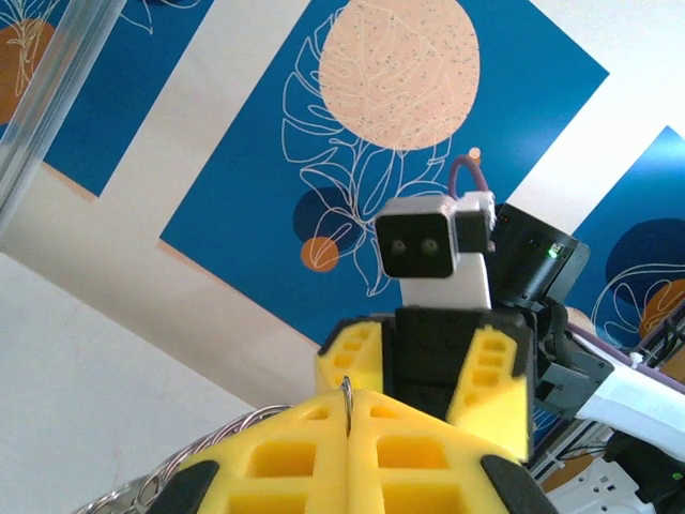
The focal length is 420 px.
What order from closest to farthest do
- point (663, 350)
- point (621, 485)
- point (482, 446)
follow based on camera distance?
point (482, 446), point (621, 485), point (663, 350)

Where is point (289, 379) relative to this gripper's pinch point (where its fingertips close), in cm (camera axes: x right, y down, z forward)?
(-9.7, 18.4, 65.3)

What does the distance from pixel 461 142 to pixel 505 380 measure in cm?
54.1

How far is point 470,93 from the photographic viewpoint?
630 millimetres

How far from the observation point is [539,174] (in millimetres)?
660

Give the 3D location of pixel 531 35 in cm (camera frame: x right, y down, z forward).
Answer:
(27.5, -32.2, 61.0)

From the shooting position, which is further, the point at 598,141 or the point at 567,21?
the point at 598,141

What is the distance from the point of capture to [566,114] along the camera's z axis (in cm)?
63.7

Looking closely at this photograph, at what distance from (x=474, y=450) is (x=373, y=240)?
24.56 inches

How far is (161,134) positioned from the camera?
0.641 metres

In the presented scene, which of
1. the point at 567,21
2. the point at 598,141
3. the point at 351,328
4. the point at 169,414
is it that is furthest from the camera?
the point at 598,141

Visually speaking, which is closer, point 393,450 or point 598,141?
point 393,450

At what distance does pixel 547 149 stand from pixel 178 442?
67.6 centimetres

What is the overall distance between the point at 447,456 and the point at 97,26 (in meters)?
0.731

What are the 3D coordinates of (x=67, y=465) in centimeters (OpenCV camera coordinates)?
(-28.2, 21.4, 42.7)

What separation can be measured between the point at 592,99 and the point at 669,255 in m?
0.296

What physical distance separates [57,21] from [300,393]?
668 millimetres

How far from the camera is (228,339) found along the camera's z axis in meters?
0.726

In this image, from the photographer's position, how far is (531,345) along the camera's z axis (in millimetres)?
189

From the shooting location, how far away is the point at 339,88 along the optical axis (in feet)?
2.057

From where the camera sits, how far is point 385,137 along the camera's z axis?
25.42 inches

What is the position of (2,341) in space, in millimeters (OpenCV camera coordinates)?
(-406, 101, 496)

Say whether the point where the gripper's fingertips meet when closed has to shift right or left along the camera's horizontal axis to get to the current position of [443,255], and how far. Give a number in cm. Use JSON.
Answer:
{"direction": "right", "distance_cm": 5.2}

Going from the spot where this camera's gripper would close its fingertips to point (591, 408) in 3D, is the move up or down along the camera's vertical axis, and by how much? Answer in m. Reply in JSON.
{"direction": "down", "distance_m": 0.088}

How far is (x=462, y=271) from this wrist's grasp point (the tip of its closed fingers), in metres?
0.153

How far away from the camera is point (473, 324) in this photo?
0.225 m

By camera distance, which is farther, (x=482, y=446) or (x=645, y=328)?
(x=645, y=328)
